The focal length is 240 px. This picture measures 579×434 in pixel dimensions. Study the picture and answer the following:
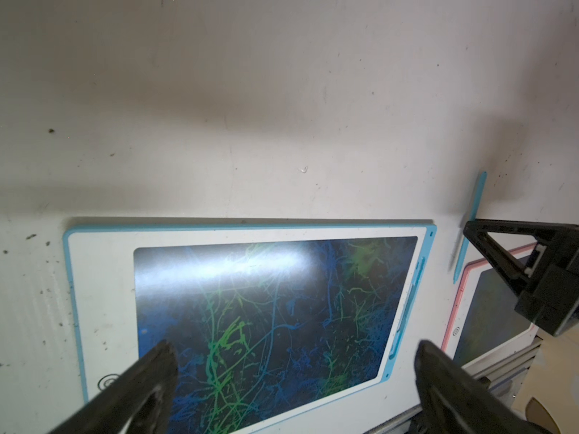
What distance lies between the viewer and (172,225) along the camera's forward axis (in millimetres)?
146

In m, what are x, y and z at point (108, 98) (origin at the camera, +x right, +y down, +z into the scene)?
(-0.086, -0.053, 0.118)

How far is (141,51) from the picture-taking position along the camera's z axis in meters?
0.12

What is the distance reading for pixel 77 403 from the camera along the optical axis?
0.514ft

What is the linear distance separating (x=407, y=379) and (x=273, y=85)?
37.3cm

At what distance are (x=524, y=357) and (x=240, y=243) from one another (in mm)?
698

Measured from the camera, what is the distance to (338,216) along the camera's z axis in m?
0.19

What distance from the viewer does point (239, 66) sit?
0.443 feet

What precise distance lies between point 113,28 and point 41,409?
0.667ft

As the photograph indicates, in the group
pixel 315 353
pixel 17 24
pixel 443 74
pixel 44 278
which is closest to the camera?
pixel 17 24

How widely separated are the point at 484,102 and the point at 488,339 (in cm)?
36.6

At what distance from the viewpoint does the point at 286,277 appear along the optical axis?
0.619 feet

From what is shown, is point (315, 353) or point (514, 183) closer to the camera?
point (315, 353)

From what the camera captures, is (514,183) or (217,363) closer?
(217,363)

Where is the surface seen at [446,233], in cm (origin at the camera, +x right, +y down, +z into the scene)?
(17.1, 1.6, 25.9)

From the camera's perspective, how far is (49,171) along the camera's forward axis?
4.62 inches

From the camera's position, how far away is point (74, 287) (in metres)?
0.13

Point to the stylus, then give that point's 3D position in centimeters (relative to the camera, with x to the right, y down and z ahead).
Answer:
(474,210), at (21.0, -0.7, 26.9)
